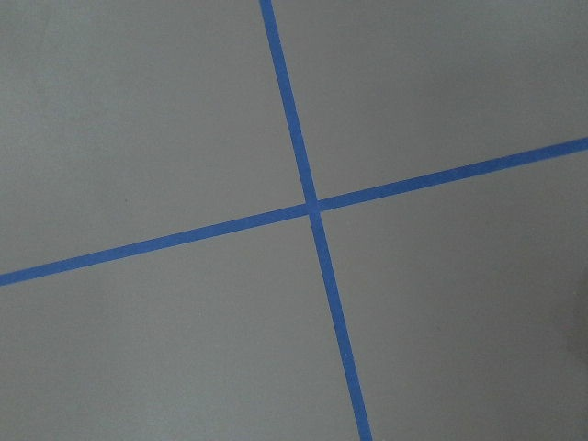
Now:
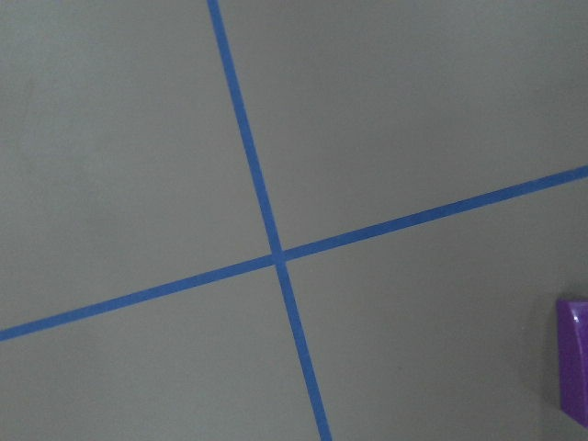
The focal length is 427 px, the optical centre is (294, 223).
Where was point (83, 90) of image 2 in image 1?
[105, 17]
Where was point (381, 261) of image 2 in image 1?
[424, 214]
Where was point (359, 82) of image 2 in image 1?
[410, 18]
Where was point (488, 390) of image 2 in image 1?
[531, 356]
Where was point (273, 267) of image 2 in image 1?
[306, 217]
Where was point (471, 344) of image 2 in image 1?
[516, 306]
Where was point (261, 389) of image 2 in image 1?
[289, 345]
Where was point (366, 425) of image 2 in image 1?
[399, 387]
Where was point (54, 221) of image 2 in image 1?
[71, 160]
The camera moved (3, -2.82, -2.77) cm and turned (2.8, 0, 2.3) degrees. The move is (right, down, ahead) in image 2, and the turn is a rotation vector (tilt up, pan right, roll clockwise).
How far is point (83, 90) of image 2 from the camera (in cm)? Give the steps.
Match in image 1: (105, 17)
Lens distortion: small
With the camera's turn undone = (105, 17) rotated by (-2.8, 0, -2.3) degrees = (102, 50)
Shift in y = 50 - 90 = -40 px
Pixels from centre = 50 - 223 = -173 px
Depth = (focal length · move down - pixels from centre · move ahead) / shift = (427 · (-2.82) - (-173) · (-2.77)) / (-40) = (-1204.14 - 479.21) / (-40) = -1683.35 / (-40) = 42.1 cm
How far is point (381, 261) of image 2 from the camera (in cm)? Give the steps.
Match in image 1: (424, 214)
Lens distortion: small
With the camera's turn undone = (424, 214) rotated by (-2.8, 0, -2.3) degrees = (424, 230)
Shift in x = 424 - 381 = 43 px
Pixels from centre = 424 - 294 = 130 px
Depth = (focal length · move right - pixels from centre · move ahead) / shift = (427 · 3 - 130 · (-2.77)) / 43 = (1281 - (-360.1)) / 43 = 1641.1 / 43 = 38.2 cm
